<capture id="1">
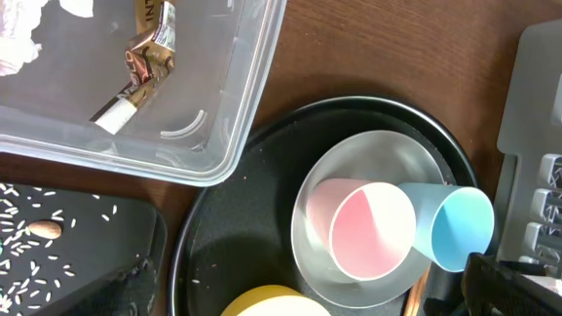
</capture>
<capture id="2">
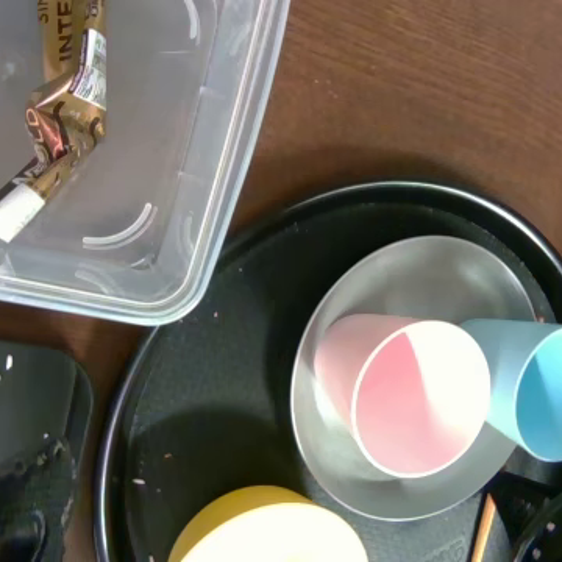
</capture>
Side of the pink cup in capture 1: right.
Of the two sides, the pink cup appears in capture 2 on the right.
